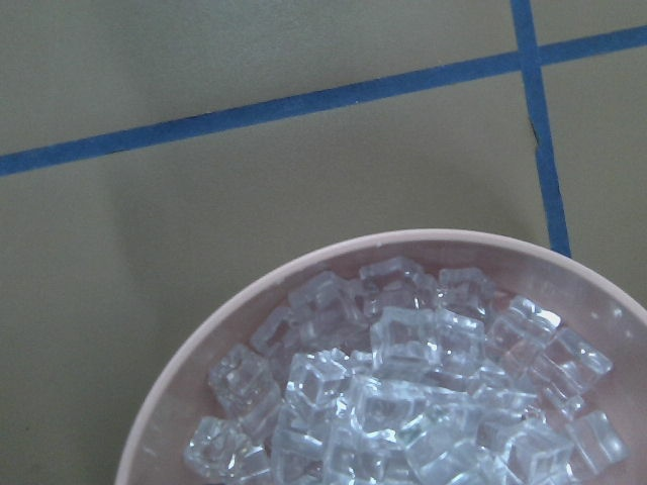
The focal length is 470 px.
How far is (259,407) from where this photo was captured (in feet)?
0.637

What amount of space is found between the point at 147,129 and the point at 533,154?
195 millimetres

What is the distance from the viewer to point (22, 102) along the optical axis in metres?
0.230

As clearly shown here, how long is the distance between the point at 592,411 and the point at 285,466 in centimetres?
13.0

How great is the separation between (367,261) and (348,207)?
2.24 inches

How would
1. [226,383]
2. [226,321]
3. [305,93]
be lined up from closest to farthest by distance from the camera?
[226,321]
[226,383]
[305,93]

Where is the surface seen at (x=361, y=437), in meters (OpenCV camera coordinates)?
(0.015, 0.078, 0.187)

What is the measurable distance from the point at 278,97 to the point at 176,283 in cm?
10.7

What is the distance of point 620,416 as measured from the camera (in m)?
0.188

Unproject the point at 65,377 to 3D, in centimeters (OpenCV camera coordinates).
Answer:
(-13.4, 7.0, 24.0)

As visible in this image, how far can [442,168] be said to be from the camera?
23.8 centimetres

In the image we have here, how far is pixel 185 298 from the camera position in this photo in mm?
239

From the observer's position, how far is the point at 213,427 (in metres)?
0.193

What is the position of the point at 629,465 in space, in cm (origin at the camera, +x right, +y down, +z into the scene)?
(12.3, 9.1, 18.7)

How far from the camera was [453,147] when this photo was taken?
23.7 cm

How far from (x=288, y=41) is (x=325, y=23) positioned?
2.0 cm

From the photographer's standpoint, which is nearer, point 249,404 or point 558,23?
point 249,404

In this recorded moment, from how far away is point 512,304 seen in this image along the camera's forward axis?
19.2 centimetres

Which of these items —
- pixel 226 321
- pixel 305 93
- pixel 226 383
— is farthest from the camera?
pixel 305 93

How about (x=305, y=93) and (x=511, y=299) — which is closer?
(x=511, y=299)

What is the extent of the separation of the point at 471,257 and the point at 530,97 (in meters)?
0.114

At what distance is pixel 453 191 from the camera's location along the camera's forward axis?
238 millimetres

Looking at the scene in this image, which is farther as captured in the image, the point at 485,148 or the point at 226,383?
the point at 485,148
